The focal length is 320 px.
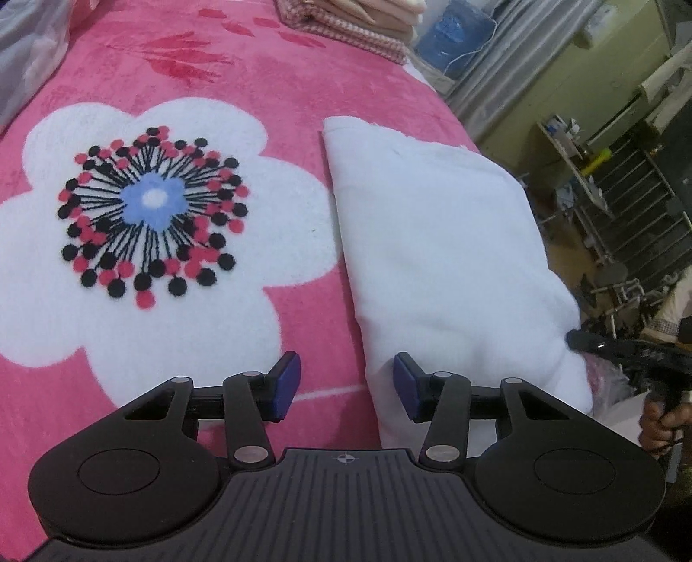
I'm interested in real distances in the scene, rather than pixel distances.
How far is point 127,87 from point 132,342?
0.216m

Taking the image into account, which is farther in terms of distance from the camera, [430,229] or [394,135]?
[394,135]

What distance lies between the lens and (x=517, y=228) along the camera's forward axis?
27.4 centimetres

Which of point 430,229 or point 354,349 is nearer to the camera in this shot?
point 354,349

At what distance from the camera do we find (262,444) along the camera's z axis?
2.54 inches

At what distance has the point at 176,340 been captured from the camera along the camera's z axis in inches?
5.44

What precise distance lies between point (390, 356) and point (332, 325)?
39 millimetres

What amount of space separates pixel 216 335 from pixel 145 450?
0.097m

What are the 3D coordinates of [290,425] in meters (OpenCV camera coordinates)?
(-0.027, 0.067, 0.146)

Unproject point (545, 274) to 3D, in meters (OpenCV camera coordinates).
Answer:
(0.183, -0.012, 0.260)

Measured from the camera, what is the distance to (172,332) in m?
0.139

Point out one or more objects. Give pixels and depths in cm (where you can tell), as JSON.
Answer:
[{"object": "pink fleece blanket", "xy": [302, 86], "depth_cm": 29.1}, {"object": "dark metal railing", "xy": [641, 207]}]

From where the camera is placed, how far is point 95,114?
0.160m

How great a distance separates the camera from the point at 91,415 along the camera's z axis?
0.101m

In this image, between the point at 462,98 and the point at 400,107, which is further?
the point at 462,98

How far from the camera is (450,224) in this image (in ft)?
0.752

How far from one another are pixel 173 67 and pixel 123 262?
21.3 centimetres

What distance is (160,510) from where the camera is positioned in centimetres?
4.0
